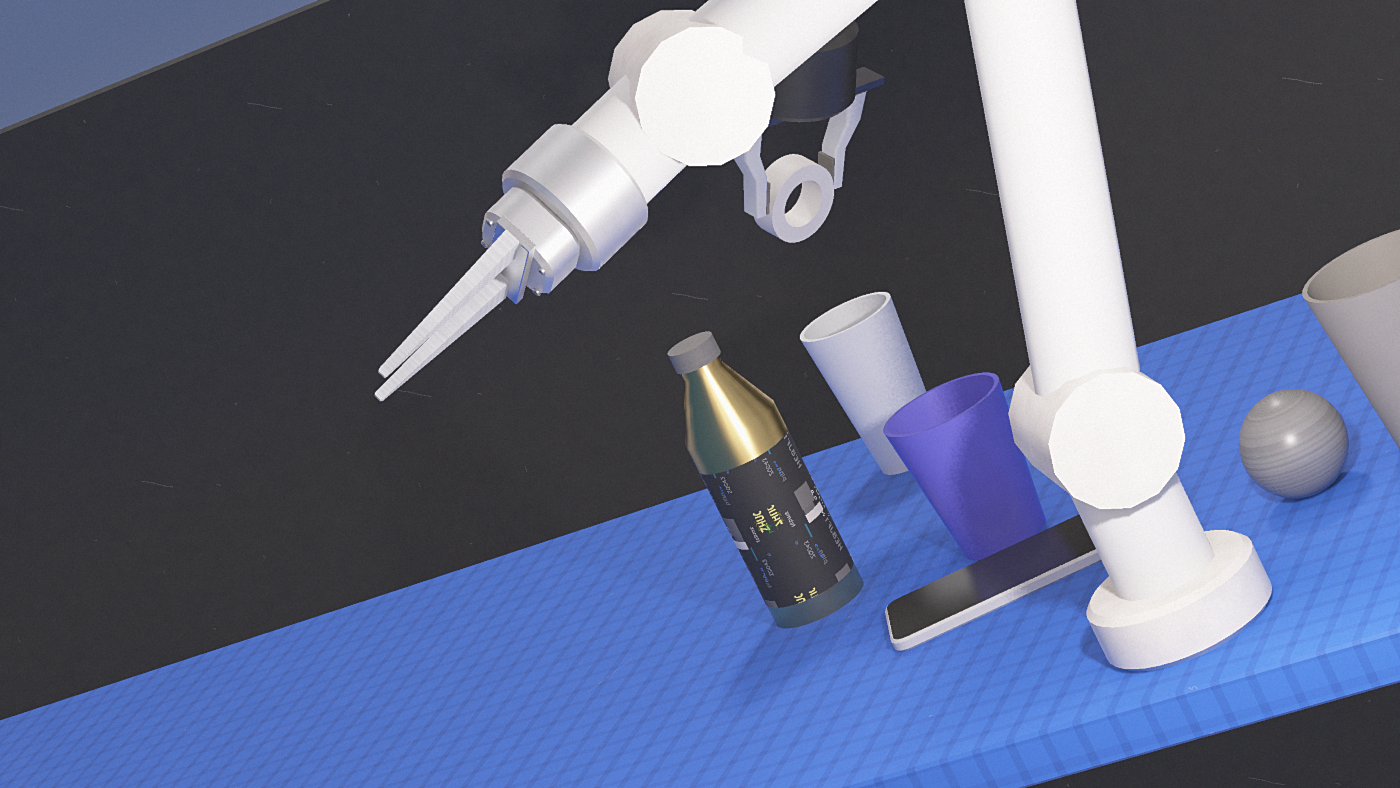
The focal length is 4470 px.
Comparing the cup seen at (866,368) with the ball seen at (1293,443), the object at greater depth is the cup.
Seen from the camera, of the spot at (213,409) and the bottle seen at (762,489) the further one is the spot at (213,409).
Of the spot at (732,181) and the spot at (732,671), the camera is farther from the spot at (732,181).
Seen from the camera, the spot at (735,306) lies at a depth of 3.42 m.
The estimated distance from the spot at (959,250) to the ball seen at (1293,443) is 0.82 m.
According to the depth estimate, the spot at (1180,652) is 2.43 m from the camera.
